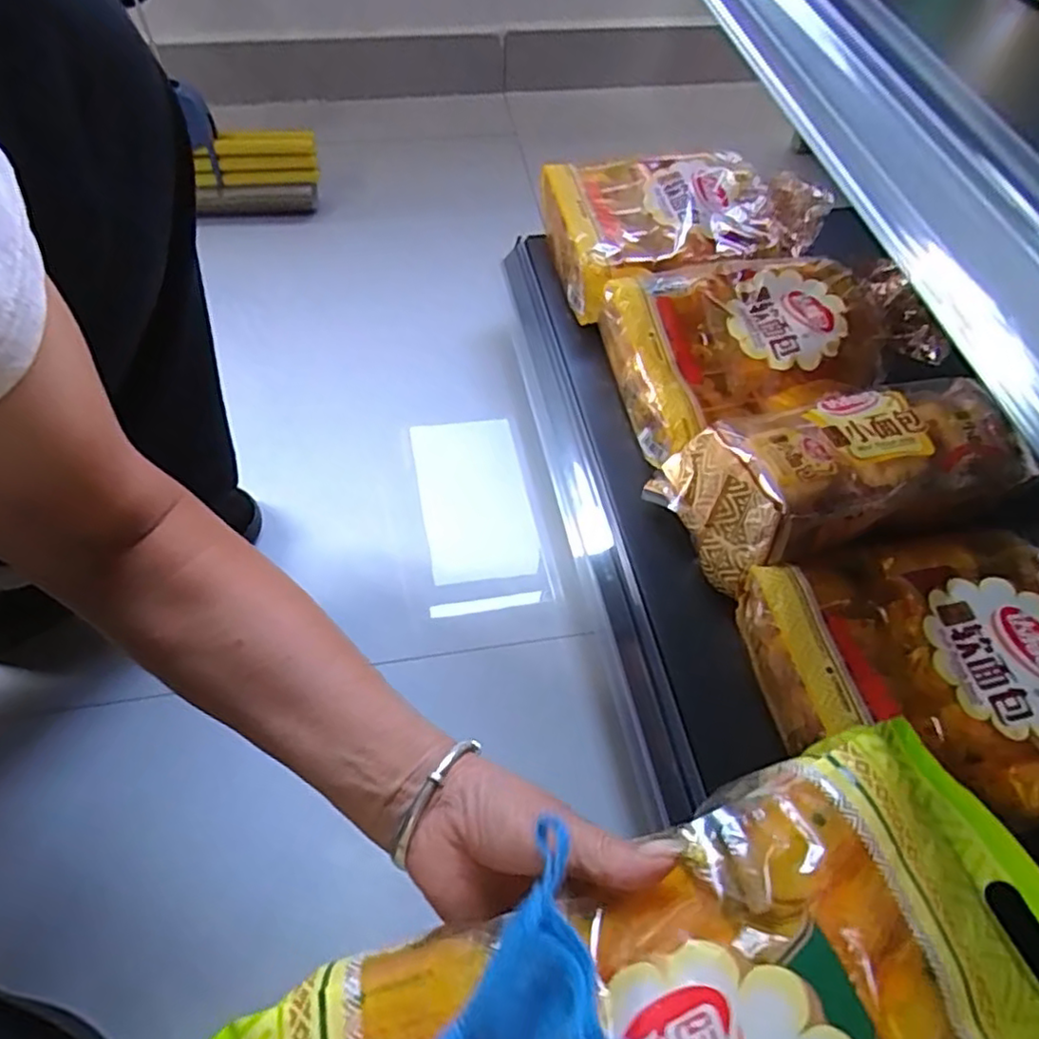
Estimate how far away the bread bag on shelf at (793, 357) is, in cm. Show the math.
Opposite edges: (618, 387), (907, 281)
Physical size ≈ 26.8 cm
Apparent size = √((907 − 618)² + (387 − 281)²) = 308 px
Focal length ≈ 660 px
Depth = focal length × physical size ÷ apparent size = 660 × 26.8 ÷ 308 = 57.4 cm
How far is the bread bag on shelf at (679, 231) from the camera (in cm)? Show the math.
Opposite edges: (560, 281), (827, 192)
Physical size ≈ 28.9 cm
Apparent size = √((827 − 560)² + (281 − 192)²) = 281 px
Depth = focal length × physical size ÷ apparent size = 660 × 28.9 ÷ 281 = 67.9 cm
